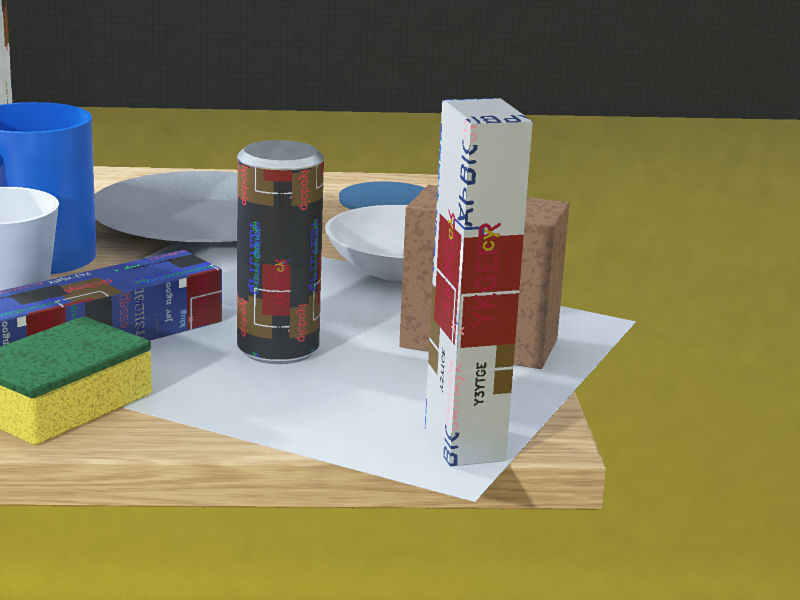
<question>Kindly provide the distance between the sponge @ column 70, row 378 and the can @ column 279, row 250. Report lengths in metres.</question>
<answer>0.15 m</answer>
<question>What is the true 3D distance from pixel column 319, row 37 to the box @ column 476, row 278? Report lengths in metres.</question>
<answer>3.37 m</answer>
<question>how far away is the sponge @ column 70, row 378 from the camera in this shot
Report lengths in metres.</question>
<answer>0.82 m</answer>
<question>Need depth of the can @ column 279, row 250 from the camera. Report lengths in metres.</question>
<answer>0.90 m</answer>
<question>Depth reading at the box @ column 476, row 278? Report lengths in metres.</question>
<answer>0.77 m</answer>
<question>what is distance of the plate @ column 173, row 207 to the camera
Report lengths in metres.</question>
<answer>1.20 m</answer>
